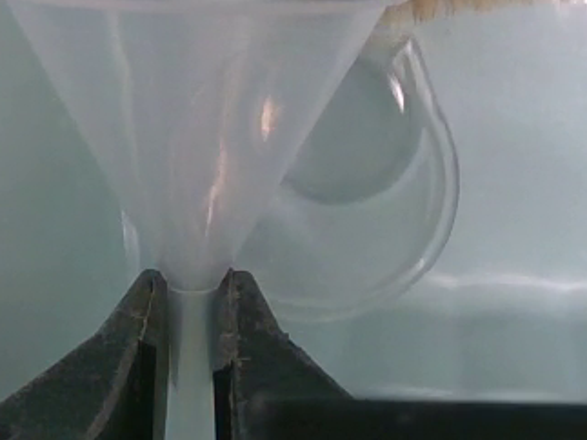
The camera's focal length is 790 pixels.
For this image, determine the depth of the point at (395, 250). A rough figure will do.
0.23 m

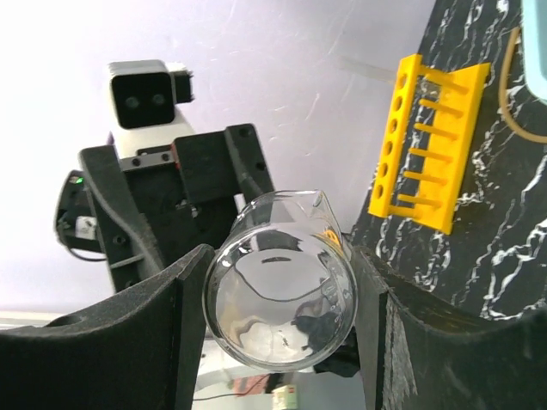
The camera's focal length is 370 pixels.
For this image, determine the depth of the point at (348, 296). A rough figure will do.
0.12 m

